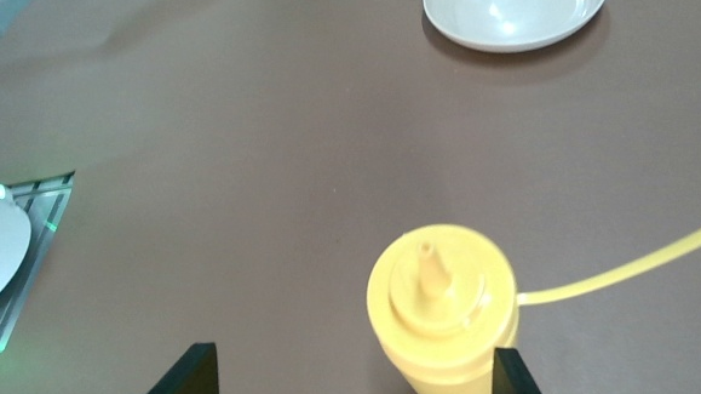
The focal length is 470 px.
You point straight at the yellow squeeze bottle at (443, 318) after moving 31 millimetres right and 11 millimetres up.
The z-distance from the camera to the yellow squeeze bottle at (443, 318) is 172 millimetres.
